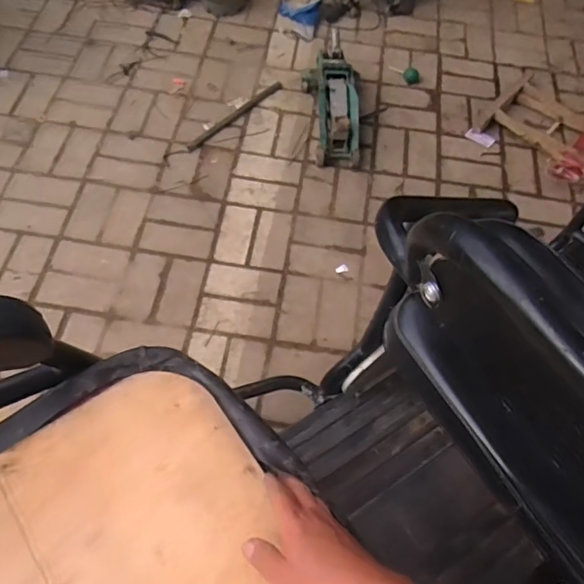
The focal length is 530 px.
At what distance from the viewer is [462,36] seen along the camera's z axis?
188.2 centimetres

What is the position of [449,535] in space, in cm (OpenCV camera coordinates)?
(26.3, 40.7, 88.7)

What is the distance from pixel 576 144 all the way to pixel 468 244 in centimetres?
154.7

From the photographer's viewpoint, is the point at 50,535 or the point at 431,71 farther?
the point at 431,71

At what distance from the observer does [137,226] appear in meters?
1.387

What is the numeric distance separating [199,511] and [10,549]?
0.172 m

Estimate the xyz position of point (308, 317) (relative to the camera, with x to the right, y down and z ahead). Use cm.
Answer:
(4.2, 6.2, 131.3)

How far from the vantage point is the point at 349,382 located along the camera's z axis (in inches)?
37.28

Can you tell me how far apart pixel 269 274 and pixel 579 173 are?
0.953 metres

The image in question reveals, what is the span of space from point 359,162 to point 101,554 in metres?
1.289

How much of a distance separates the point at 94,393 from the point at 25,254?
0.932 metres

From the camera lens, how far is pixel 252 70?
1720 mm

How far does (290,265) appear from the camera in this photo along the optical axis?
54.56 inches

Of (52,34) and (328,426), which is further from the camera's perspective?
(52,34)

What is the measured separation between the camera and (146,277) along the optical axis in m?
1.332

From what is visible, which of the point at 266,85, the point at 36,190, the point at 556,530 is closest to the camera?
the point at 556,530

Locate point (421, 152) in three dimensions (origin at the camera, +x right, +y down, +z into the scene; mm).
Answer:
(389, -418, 1593)

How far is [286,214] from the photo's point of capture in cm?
145.1

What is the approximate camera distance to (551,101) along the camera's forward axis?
1731 millimetres

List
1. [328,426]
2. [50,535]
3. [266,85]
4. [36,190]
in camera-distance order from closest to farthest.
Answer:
[50,535], [328,426], [36,190], [266,85]

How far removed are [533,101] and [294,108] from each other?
2.556 ft

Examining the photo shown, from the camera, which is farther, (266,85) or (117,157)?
(266,85)

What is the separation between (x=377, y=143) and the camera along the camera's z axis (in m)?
1.601
